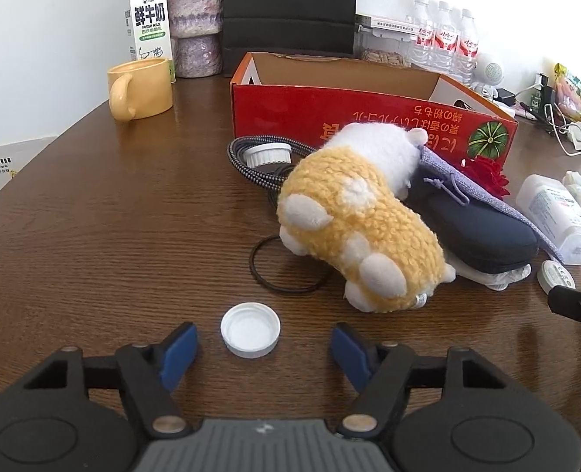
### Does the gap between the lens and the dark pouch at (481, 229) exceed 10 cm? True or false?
true

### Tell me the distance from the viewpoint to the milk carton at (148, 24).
47.0 cm

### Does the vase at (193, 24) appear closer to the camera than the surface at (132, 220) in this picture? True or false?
false

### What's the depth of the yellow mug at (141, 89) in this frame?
38.2 cm

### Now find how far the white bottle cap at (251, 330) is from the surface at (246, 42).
58.9 cm

